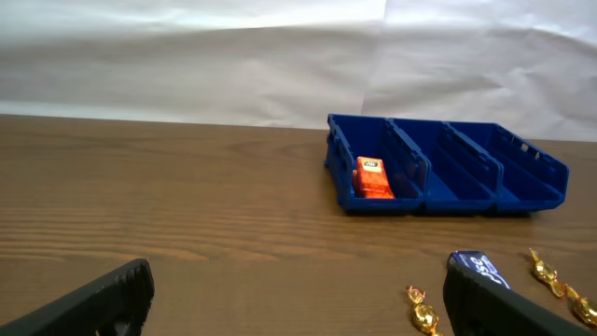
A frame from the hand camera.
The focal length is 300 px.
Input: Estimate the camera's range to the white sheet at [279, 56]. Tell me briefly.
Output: 55.0 centimeters.
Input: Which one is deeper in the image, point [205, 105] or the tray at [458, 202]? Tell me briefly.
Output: Point [205, 105].
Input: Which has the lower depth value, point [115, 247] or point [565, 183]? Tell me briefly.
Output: Point [115, 247], by the look of it.
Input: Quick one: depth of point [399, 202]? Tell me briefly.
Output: I'd say 37.8 centimeters.
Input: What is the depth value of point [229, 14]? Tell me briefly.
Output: Roughly 51.0 centimeters from the viewpoint.
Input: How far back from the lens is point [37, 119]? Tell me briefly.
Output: Close to 56.1 centimeters.
